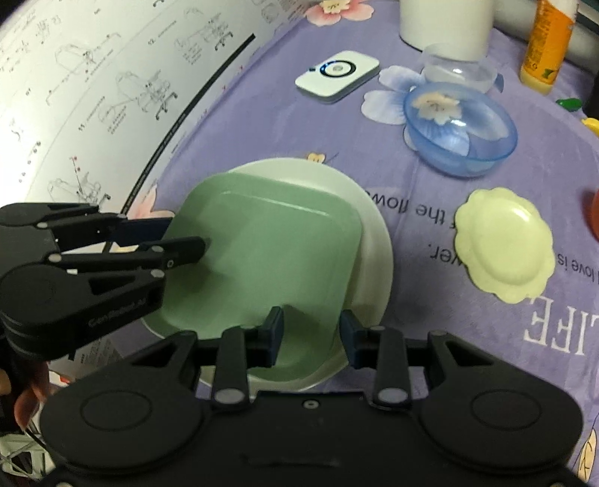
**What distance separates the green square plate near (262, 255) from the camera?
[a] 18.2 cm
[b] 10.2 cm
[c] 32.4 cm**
[a]

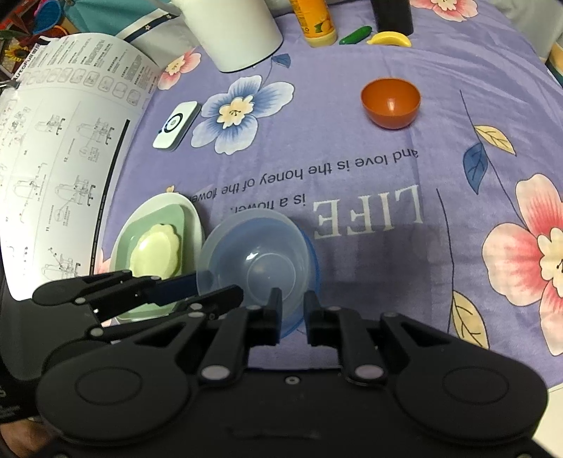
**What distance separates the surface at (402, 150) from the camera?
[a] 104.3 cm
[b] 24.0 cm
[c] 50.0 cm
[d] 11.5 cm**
[b]

